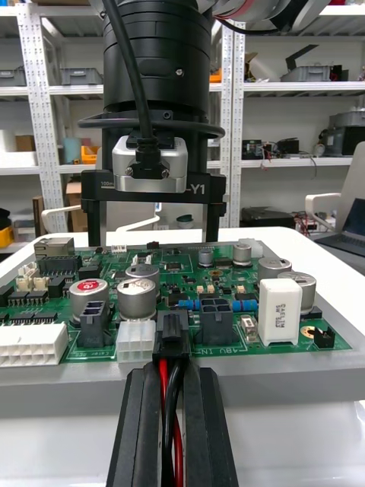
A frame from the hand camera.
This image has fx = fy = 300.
the white connector block @ [279, 312] real width: 1.6 cm
the black connector @ [171, 335] distance from viewpoint: 11.0 cm
the white connector block @ [279, 312] maximum length: 2.5 cm
